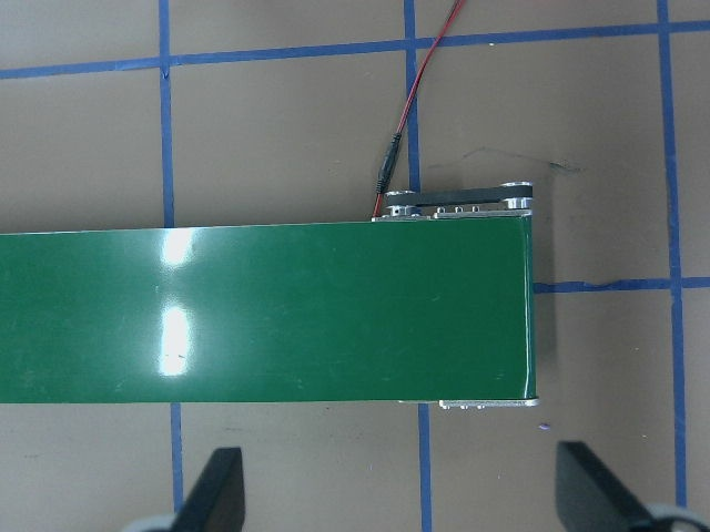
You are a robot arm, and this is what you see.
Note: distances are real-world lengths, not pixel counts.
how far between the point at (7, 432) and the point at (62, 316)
18.0 centimetres.
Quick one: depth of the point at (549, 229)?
48.4 centimetres.
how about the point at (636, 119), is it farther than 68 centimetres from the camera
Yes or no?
No.
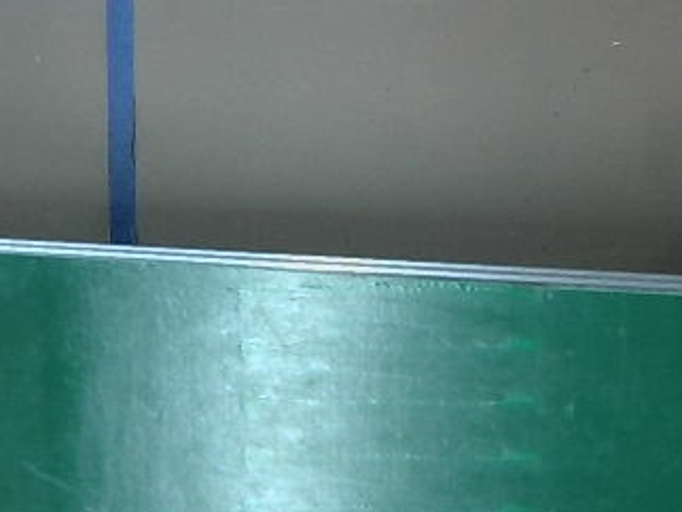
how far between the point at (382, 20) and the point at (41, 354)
14.5 centimetres.
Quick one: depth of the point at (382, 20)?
31.9 centimetres.
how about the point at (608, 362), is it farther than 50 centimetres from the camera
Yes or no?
No.
